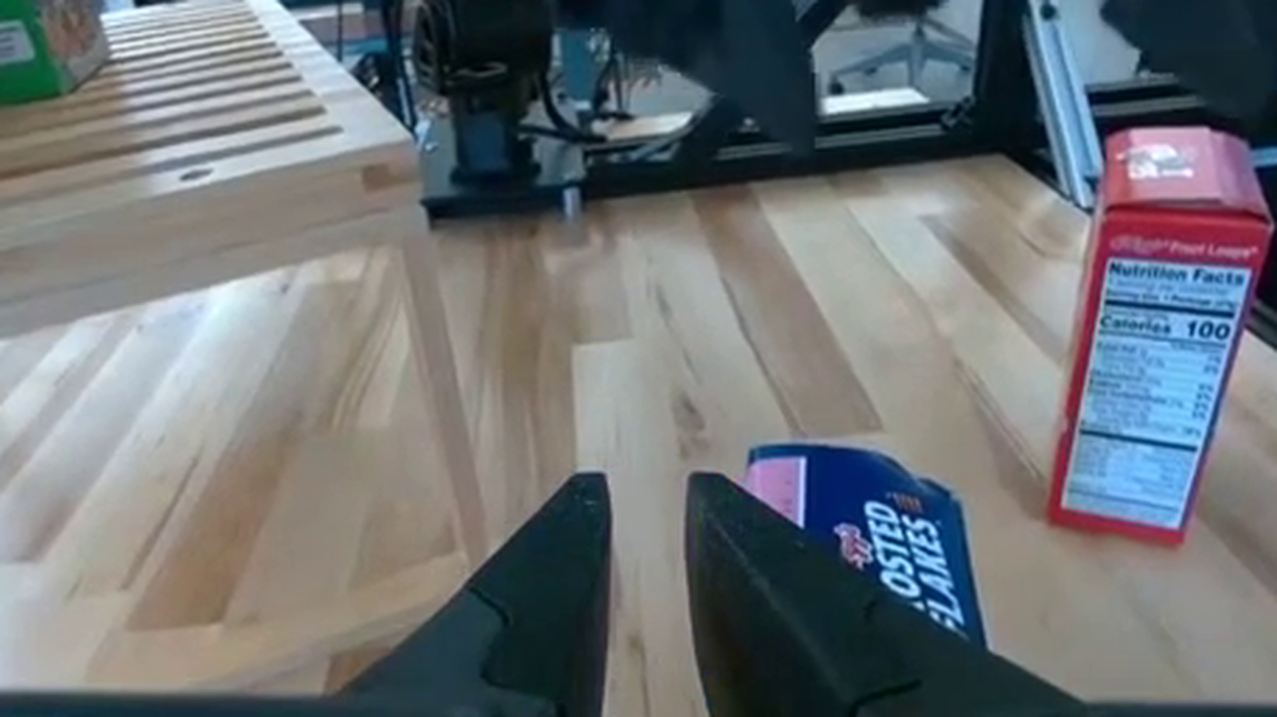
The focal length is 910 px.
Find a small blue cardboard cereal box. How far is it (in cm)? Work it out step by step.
Location: (869, 508)
Opposite edges: (768, 446), (970, 573)
Span in pixels = √((970 - 768)² + (573 - 446)²) = 239 px
Physical span ≈ 4.2 cm
Distance = focal length · physical span / span in pixels = 910 · 4.2 / 239 = 16.0 cm
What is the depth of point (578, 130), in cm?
65.7
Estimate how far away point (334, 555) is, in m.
0.351
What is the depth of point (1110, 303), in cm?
27.4
